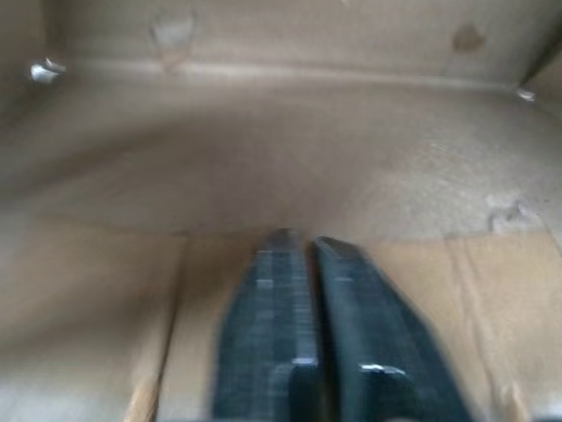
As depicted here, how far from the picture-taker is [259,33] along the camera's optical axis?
0.618 feet

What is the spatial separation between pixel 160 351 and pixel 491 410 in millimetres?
66

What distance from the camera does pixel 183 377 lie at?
8.3cm

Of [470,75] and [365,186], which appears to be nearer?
[365,186]

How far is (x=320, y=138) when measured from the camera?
16.6cm

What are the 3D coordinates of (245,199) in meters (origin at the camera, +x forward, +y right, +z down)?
(0.130, -0.011, -0.003)

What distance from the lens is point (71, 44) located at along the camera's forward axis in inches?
7.18

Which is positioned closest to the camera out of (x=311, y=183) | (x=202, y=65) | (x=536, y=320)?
(x=536, y=320)

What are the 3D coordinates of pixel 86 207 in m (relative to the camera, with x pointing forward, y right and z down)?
(0.120, -0.055, -0.001)

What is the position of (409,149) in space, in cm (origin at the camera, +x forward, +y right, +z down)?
(16.5, 4.9, -2.4)

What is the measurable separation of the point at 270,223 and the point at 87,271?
0.049 m

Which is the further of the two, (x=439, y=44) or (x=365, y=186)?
(x=439, y=44)

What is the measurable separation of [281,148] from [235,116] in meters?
0.028

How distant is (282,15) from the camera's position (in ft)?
0.607

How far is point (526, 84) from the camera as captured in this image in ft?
0.693

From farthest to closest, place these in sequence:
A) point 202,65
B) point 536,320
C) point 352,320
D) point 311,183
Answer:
point 202,65
point 311,183
point 536,320
point 352,320

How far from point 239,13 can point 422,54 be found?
8.7 centimetres

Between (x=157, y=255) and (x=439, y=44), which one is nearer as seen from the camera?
(x=157, y=255)

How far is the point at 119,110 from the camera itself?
0.557 ft

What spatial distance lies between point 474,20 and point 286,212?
0.455ft

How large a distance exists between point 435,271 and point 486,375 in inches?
1.15

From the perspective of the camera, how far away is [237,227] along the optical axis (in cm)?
11.9

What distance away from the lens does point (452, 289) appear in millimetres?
108
